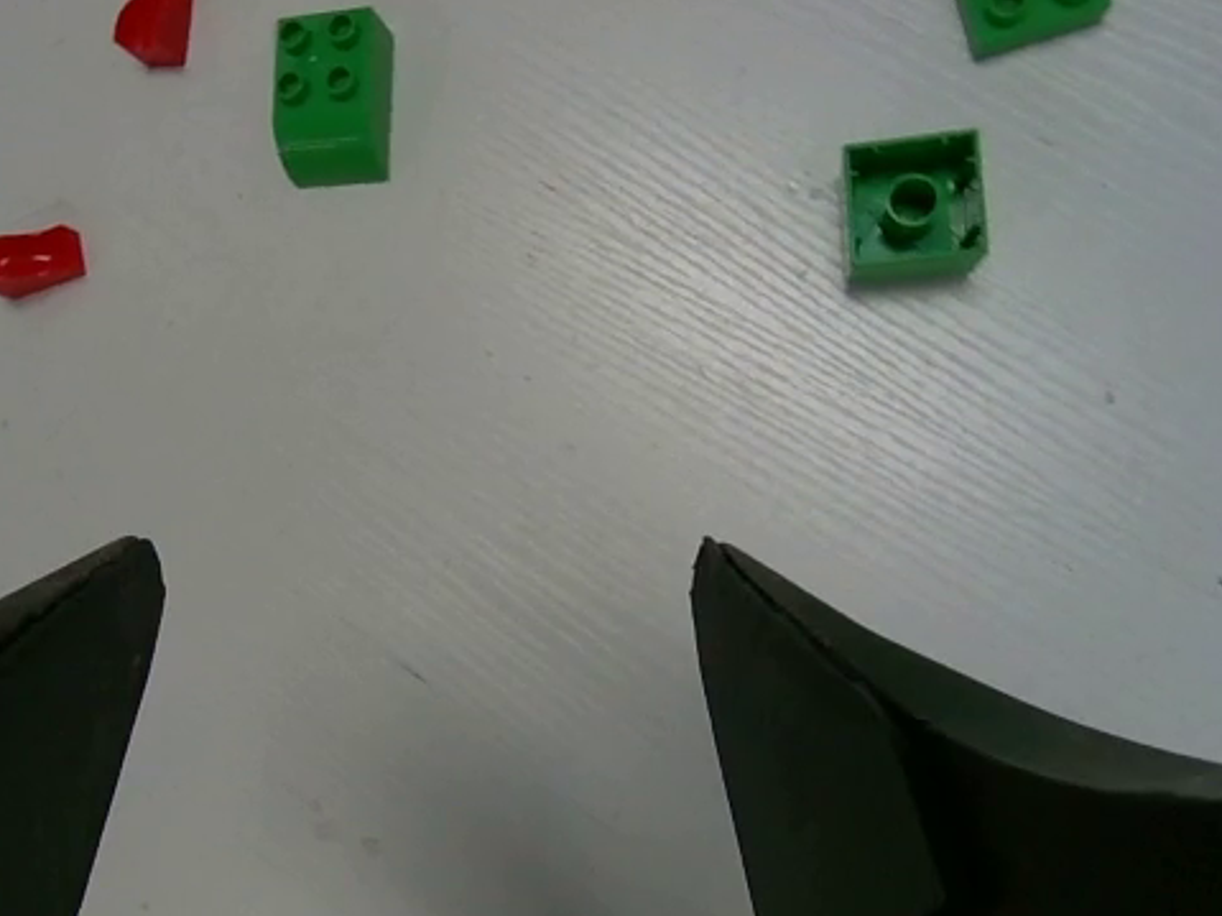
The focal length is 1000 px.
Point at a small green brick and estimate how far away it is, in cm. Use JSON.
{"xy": [332, 57], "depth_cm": 29.9}
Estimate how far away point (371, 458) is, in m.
0.306
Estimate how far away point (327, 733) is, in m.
0.303
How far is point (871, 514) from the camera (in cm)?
26.3
